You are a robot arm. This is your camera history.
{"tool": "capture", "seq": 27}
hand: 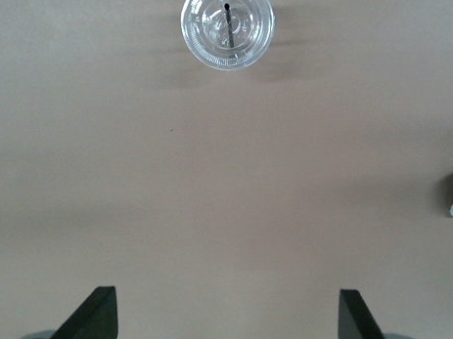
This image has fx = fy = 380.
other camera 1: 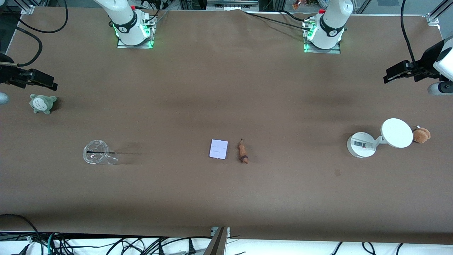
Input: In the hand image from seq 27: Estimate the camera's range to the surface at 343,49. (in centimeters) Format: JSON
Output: {"value_cm": 53.0}
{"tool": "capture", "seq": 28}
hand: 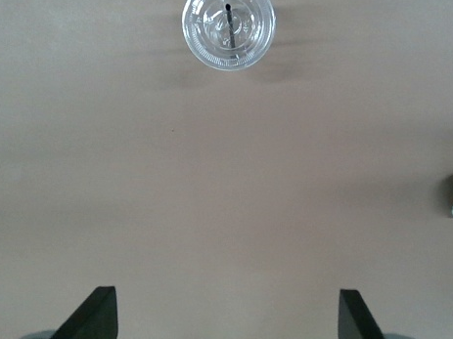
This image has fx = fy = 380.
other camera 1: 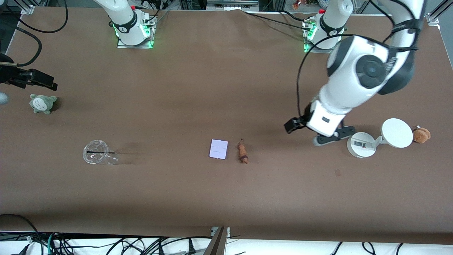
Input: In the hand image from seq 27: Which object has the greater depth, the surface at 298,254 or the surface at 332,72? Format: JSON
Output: {"value": "surface at 298,254"}
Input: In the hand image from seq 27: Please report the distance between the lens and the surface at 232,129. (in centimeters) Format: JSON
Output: {"value_cm": 57.7}
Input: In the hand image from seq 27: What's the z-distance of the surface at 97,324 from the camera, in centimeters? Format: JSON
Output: {"value_cm": 13.7}
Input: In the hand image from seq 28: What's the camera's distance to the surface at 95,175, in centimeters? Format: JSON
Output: {"value_cm": 61.7}
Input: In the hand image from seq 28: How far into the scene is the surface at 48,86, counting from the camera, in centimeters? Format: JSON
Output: {"value_cm": 58.1}
